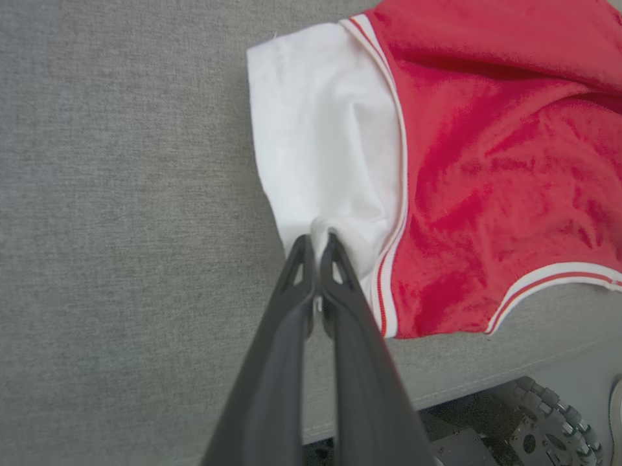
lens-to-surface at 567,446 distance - 406 mm
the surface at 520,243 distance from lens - 205 mm
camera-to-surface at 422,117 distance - 183 mm
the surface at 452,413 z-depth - 436 mm
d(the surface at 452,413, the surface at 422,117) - 424 mm
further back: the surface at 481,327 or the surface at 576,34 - the surface at 576,34
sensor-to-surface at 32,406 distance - 123 mm
